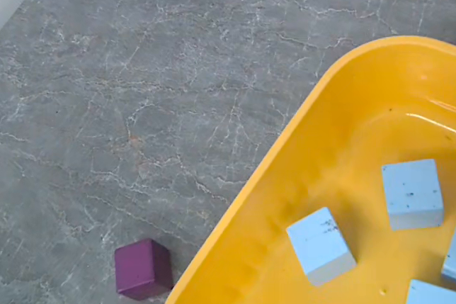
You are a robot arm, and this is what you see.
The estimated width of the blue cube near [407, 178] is 3.0 centimeters.
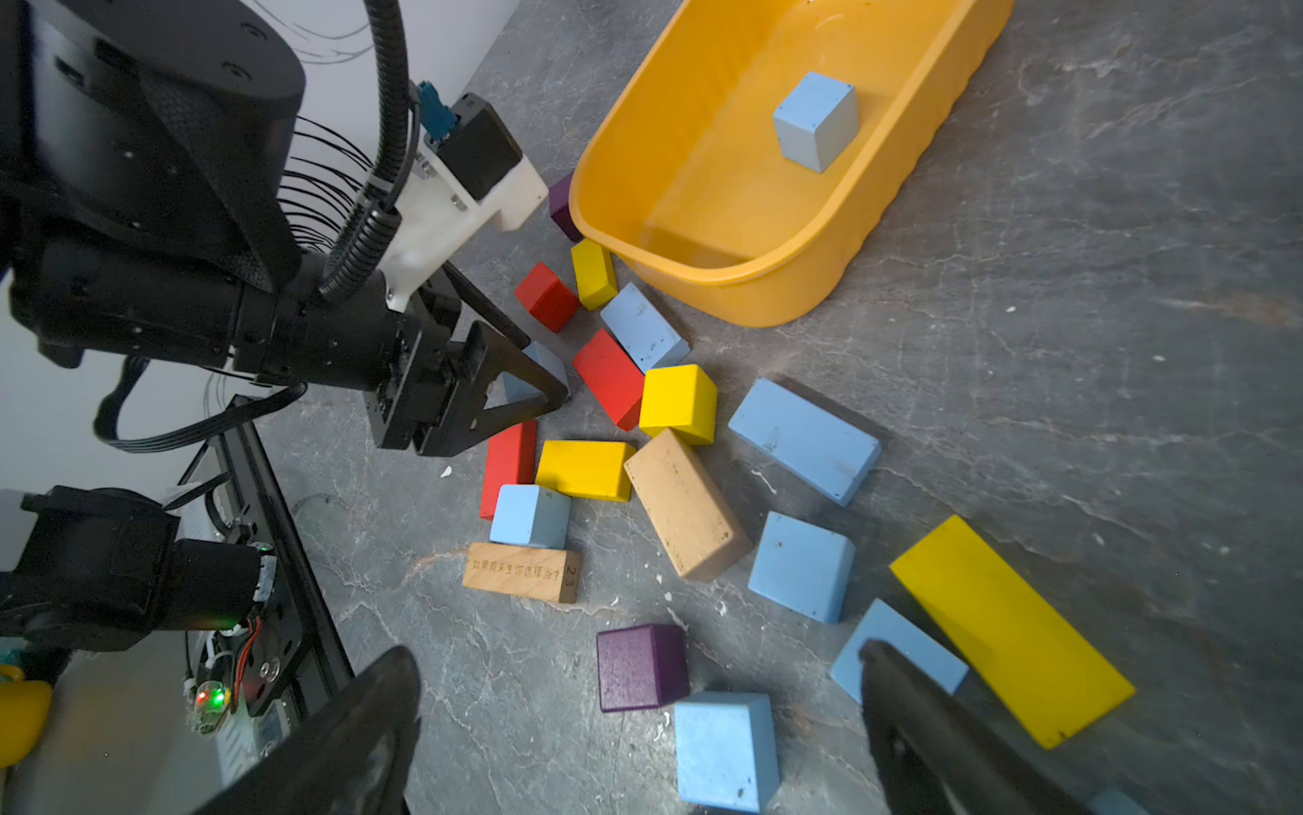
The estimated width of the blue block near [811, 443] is 2.9 centimeters.
